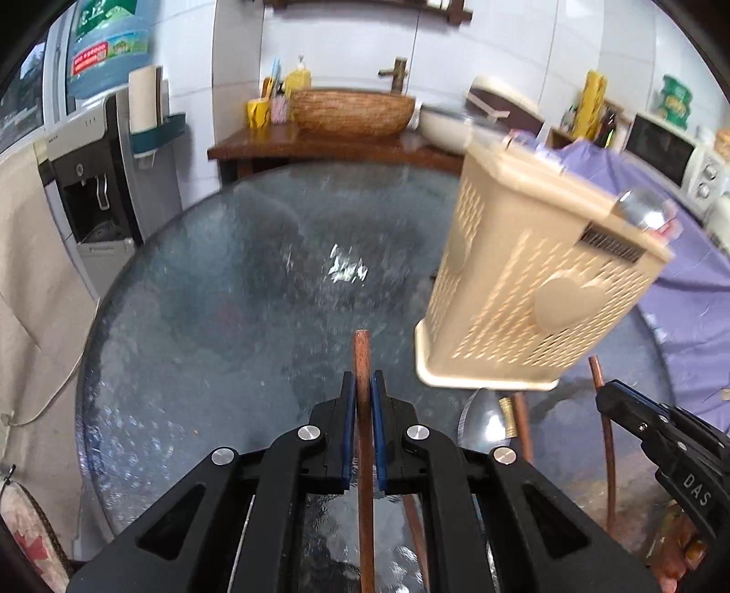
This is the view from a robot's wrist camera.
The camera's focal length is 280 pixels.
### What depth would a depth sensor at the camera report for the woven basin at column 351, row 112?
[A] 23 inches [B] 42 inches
[A]

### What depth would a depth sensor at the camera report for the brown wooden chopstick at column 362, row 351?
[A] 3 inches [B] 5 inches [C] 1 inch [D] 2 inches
[B]

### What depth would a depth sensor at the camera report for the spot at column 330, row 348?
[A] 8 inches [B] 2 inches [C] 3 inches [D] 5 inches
[A]

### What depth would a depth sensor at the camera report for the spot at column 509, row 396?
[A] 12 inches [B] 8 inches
[B]

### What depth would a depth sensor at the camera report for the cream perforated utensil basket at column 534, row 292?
5 inches

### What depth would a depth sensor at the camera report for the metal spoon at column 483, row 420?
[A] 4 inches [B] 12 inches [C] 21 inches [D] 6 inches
[D]

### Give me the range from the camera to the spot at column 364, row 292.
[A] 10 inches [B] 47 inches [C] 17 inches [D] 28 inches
[A]

